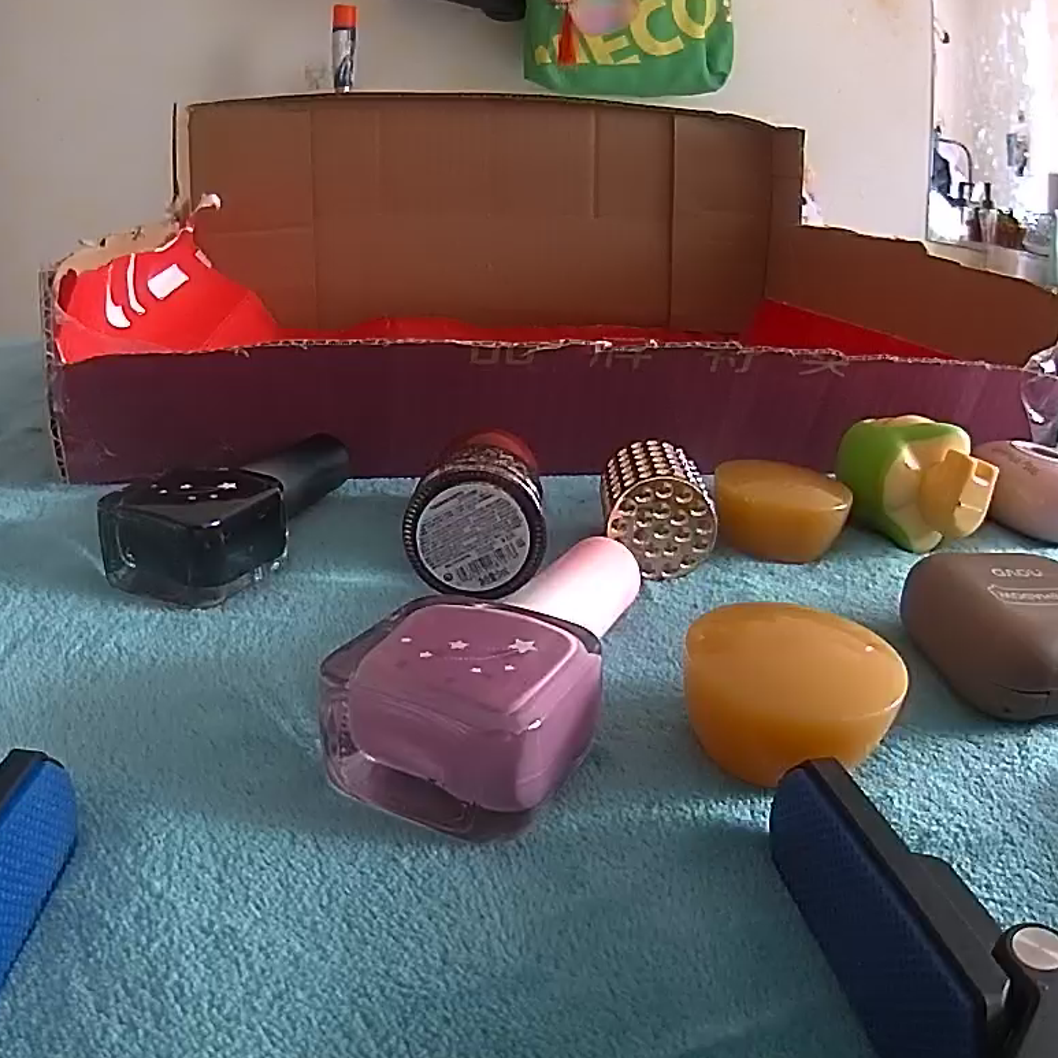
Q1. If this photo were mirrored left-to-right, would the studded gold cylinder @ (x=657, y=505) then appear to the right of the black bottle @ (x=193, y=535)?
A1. No.

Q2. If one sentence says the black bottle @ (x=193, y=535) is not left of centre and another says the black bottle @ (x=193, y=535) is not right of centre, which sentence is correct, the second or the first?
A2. The second.

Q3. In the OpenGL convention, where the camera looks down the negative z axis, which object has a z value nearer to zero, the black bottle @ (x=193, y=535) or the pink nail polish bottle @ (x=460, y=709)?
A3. The pink nail polish bottle.

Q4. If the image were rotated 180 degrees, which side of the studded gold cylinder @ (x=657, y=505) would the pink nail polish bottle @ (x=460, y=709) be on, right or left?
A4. Right.

